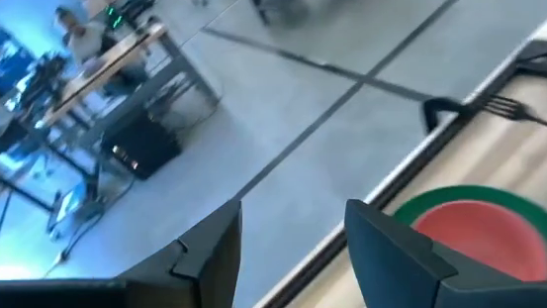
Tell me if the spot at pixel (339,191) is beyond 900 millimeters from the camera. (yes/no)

Yes.

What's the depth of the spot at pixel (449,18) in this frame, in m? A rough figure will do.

Approximately 2.25 meters.

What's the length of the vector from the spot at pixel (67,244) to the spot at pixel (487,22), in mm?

Approximately 3720 millimeters.

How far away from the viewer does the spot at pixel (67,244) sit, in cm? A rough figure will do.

Approximately 285 centimeters.

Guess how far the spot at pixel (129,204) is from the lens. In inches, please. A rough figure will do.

Approximately 112 inches.

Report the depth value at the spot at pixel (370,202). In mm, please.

Approximately 572 millimeters.

